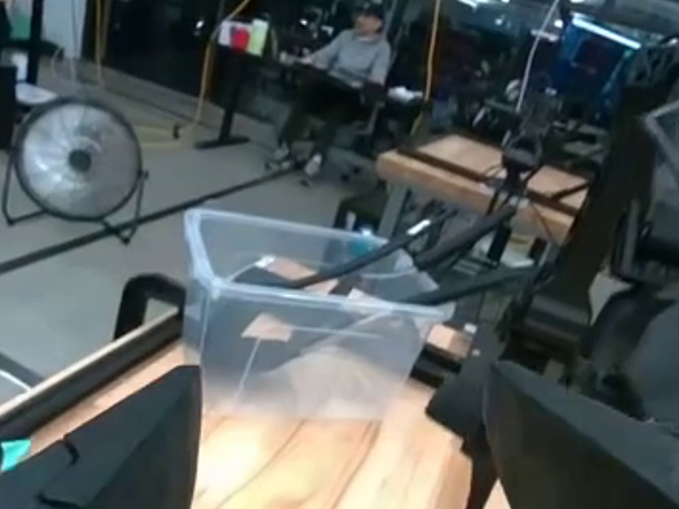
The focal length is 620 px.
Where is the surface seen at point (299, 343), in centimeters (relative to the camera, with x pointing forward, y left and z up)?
(57.7, 3.9, -8.4)

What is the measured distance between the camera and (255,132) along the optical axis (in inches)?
192.84

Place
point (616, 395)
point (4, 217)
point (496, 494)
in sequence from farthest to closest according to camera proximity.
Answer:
point (4, 217), point (496, 494), point (616, 395)

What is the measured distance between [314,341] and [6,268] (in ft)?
7.084

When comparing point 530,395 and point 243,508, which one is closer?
point 530,395

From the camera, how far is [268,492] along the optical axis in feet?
1.681

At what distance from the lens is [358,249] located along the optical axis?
728 millimetres

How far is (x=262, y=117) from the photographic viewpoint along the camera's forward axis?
4.833 meters

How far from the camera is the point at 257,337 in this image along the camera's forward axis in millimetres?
559

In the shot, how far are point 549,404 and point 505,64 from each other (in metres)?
4.647

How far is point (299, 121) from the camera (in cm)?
443.2

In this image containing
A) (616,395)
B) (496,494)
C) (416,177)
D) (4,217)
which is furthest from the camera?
(4,217)

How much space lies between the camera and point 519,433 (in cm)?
9.3

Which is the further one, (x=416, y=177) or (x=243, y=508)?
(x=416, y=177)

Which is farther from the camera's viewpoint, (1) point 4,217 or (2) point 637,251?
(1) point 4,217

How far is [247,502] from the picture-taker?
495 mm

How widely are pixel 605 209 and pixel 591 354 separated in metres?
0.243

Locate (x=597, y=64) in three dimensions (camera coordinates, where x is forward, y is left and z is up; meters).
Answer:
(3.079, -1.220, 0.901)

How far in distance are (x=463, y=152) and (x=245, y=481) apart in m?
2.088

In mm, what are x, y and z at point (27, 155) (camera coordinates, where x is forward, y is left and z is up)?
(2639, 1369, 432)

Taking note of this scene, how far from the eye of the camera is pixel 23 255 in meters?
2.450

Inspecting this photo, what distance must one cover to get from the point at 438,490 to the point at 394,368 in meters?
0.123

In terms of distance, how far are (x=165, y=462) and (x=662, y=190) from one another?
0.408 metres
